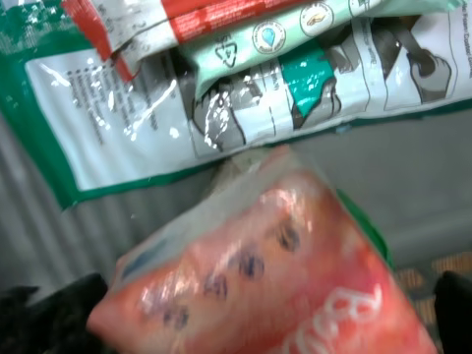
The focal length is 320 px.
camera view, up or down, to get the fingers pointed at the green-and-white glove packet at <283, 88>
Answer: Up, in the image.
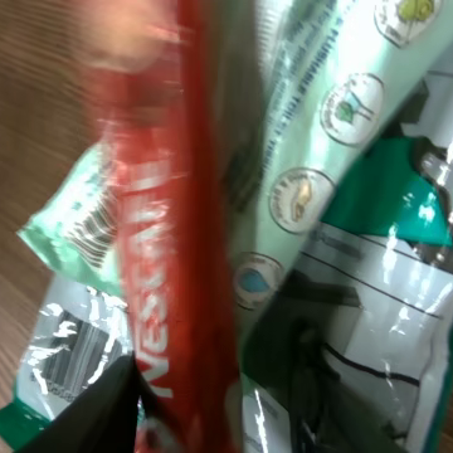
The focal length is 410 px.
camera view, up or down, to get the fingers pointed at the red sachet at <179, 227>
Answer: Up, in the image.
